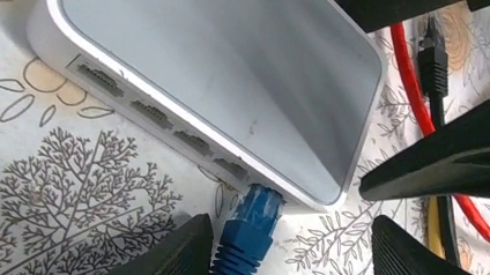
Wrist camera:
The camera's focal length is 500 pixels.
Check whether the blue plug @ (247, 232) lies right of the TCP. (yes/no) No.
